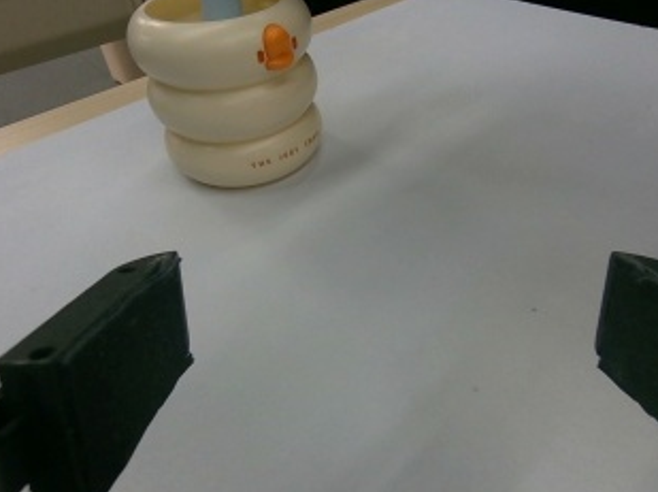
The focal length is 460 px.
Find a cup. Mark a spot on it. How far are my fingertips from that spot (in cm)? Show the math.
Where the fingertips would meet: at (395, 269), depth ~ 11.4 cm
Cup: at (228, 67), depth ~ 23.8 cm
Ahead = object depth - fingertip depth = 23.8 - 11.4 = 12.4 cm
Right of the fingertips ~ -7.5 cm
Down from the fingertips ~ -9.6 cm
Distance = sqrt(ahead**2 + right**2 + down**2) = sqrt(12.4**2 + (-7.5)**2 + (-9.6)**2) = 17.4 cm
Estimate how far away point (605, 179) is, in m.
0.290
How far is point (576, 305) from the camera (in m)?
0.220
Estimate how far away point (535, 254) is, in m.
0.246
